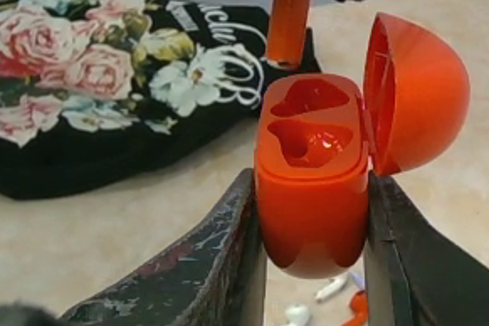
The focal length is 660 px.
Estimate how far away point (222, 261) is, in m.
0.094
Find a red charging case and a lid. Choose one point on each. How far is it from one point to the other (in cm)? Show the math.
Red charging case: at (325, 131), depth: about 12.5 cm
Lid: at (417, 91), depth: about 11.2 cm
Offset across the image: about 1.8 cm
Depth offset = 12.5 - 11.2 = 1.3 cm
Total distance = sqrt(offset across the image^2 + depth offset^2) = sqrt(1.8^2 + 1.3^2) = 2.2 cm
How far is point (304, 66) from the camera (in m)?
0.586
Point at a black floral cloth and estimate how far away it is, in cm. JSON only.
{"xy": [56, 91], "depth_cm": 50.5}
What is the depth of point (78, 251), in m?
0.431
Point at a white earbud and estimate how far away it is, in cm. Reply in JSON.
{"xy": [298, 313], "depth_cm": 39.7}
